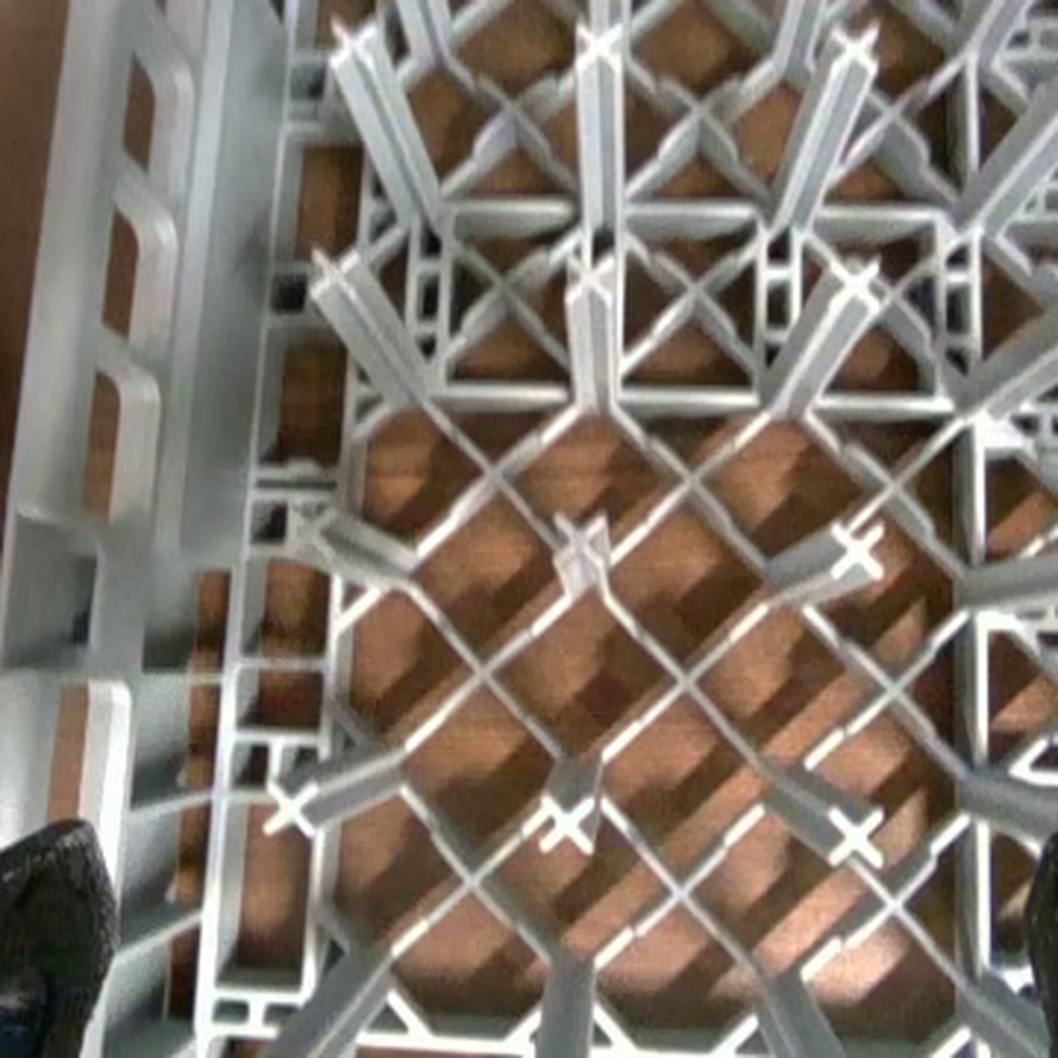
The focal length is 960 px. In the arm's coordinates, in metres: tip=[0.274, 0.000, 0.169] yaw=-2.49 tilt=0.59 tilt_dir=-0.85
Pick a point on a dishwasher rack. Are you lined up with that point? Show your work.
Dishwasher rack: pixel (803, 442)
Going straight down, the gripper lands at: (587, 766)
Gap right in the picture ≈ 0.062 m
Gap up in the picture ≈ 0.090 m
Picture right, in the arm's axes = (cos(yaw), sin(yaw)) = (cos(-2.49), sin(-2.49)) = (-0.795, -0.606)
Picture up, in the arm's axes = (-sin(yaw), cos(yaw)) = (0.606, -0.795)
Move = gap right · picture right + gap up · picture up = 0.062 · (-0.795, -0.606) + 0.090 · (0.606, -0.795) = (0.005, -0.109) m
Goal = tip + move = (0.274, 0.000) + (0.005, -0.109) = (0.279, -0.109) m
Length of the move = √(0.005² + (-0.109)²) = 0.109 m
Lined up (within 0.02 m)? 0.109 ≥ 0.02, so no
